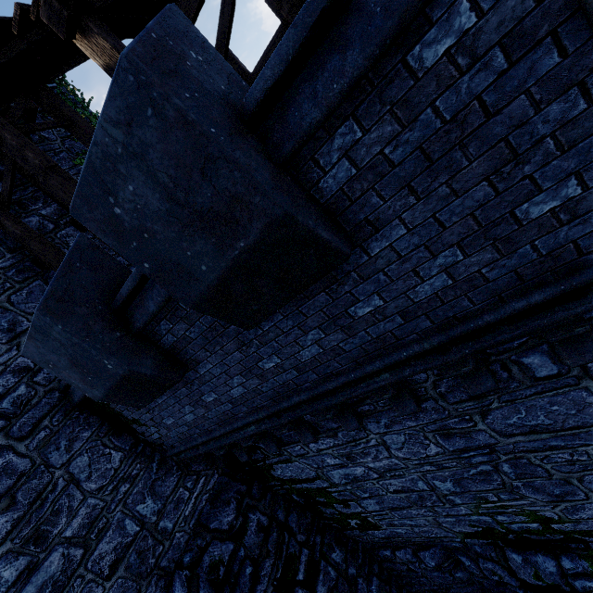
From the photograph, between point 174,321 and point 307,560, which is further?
point 307,560

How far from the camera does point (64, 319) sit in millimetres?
3432

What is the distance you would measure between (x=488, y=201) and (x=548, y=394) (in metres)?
2.91

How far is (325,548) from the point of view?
7.62m

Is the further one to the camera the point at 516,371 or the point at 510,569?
the point at 510,569

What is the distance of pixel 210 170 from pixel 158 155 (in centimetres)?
35

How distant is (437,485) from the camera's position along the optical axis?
213 inches

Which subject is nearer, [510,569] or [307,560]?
[510,569]

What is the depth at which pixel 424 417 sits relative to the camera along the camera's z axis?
4.36 m

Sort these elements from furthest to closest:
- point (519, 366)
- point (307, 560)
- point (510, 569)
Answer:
point (307, 560)
point (510, 569)
point (519, 366)

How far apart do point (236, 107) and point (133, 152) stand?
32.1 inches

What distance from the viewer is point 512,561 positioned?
19.9ft

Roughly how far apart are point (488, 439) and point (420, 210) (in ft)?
12.9

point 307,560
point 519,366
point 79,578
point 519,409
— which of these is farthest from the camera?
point 307,560

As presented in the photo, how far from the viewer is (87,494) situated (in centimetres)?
555

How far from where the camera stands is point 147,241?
7.54 feet

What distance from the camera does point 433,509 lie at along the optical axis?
6035 mm

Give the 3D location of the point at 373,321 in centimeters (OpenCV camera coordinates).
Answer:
(75, 24, 288)

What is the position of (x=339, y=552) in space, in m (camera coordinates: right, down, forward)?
(1.12, 6.66, 7.71)

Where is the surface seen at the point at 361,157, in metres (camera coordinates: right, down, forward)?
(0.45, -0.97, 2.05)

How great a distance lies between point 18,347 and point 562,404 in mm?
8950

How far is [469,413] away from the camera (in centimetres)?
407

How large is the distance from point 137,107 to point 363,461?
6.11 metres
